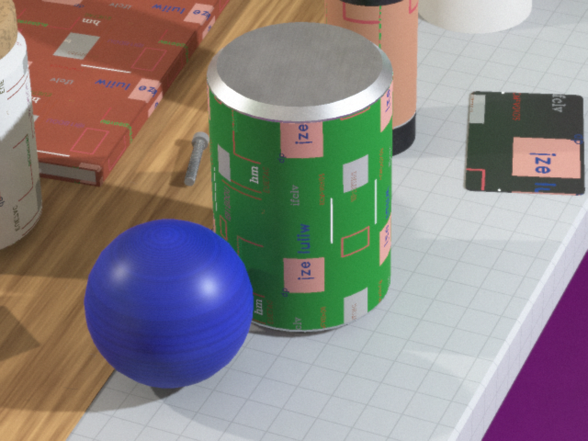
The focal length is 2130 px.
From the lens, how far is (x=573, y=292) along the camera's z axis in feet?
7.242

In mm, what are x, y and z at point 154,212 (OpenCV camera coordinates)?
(-62, -4, 952)

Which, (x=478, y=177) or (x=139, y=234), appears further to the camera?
(x=478, y=177)

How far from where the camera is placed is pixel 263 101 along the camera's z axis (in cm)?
82.0

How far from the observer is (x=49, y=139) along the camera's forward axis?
987mm

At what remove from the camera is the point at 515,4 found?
3.540ft

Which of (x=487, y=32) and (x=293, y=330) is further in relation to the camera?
(x=487, y=32)

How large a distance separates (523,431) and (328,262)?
120.5 centimetres

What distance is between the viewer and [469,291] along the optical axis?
2.956 ft

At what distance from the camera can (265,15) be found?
3.604ft

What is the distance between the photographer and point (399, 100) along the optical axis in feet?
3.191

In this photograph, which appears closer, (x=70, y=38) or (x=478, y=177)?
(x=478, y=177)

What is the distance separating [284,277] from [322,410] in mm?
58

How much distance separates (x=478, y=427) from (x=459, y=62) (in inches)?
10.23

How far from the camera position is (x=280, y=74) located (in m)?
0.836

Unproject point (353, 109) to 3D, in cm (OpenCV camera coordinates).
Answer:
(2.3, -4.3, 82.1)

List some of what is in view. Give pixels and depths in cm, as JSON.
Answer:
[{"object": "can", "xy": [304, 171], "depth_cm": 82.8}, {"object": "bolt", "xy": [196, 156], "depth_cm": 97.8}]

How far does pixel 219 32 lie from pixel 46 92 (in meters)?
0.108
